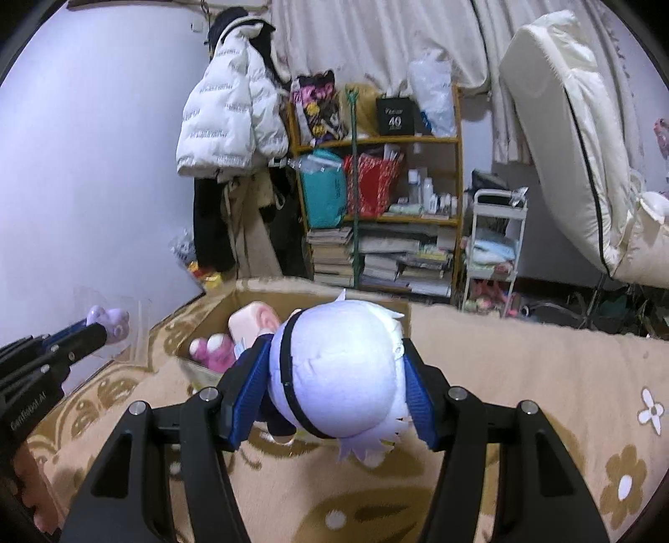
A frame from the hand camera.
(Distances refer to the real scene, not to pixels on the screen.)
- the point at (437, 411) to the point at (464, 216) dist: 104.2 cm
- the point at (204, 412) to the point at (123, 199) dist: 128.9 cm
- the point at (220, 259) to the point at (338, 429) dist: 118.4 cm
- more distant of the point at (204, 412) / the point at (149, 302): the point at (149, 302)
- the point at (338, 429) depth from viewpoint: 9.3 cm
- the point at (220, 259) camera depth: 113.9 cm
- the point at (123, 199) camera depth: 86.0 cm
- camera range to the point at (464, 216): 93.6 cm
